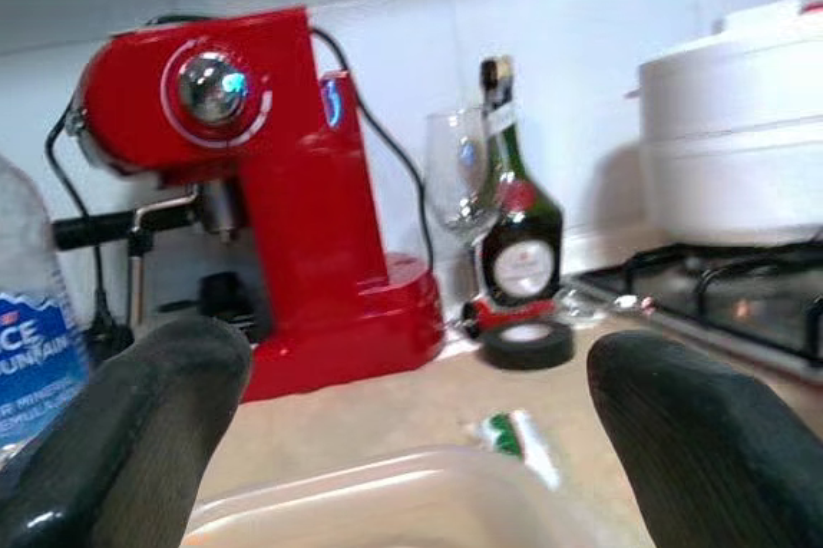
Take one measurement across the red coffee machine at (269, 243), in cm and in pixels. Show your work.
Actual span ≈ 27.6 cm
Opposite edges: (179, 25), (328, 384)
Span in pixels = √((328 - 179)² + (384 - 25)²) = 389 px
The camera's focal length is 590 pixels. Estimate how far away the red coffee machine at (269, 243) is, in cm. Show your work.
Depth = focal length × actual span / span in pixels = 590 × 27.6 / 389 = 41.9 cm
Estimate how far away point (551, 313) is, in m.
0.510
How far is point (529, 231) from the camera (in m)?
0.542
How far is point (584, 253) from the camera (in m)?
0.641
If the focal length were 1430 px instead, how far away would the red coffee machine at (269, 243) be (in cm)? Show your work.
Depth = focal length × actual span / span in pixels = 1430 × 27.6 / 389 = 101.5 cm
